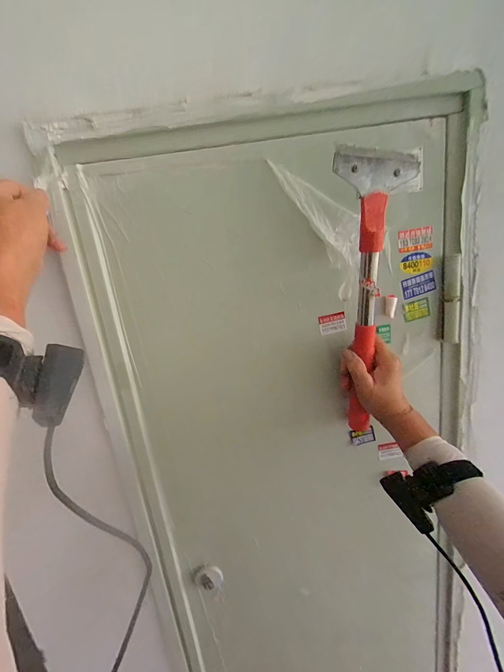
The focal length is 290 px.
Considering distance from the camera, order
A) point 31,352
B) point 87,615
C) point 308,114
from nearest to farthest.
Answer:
point 31,352, point 308,114, point 87,615

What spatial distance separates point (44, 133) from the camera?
35.0cm

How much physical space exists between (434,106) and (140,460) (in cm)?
65.3

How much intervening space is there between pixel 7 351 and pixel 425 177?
520 mm

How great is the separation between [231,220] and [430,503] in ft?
1.43

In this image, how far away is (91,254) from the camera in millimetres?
387

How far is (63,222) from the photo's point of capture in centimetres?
37.1

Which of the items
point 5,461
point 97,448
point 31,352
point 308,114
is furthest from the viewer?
point 97,448

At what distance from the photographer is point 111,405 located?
435 millimetres

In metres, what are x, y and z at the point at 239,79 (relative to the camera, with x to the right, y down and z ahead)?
(-0.015, -0.313, 0.348)

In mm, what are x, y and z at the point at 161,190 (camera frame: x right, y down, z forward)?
(-121, -194, 380)

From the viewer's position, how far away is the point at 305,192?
1.242 feet

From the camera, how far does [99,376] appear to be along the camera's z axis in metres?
0.42

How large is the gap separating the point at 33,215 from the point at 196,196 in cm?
18.7

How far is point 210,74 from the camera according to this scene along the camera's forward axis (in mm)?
345

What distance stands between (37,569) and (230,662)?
41.7cm

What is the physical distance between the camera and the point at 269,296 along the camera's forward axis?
424 millimetres

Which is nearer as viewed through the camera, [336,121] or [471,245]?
[336,121]

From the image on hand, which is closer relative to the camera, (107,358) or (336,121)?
(336,121)

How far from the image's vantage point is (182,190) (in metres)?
0.38

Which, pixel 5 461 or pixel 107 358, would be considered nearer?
pixel 5 461

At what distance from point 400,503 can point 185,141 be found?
0.54m

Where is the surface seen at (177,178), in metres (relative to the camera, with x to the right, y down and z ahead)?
(-0.099, -0.209, 0.378)
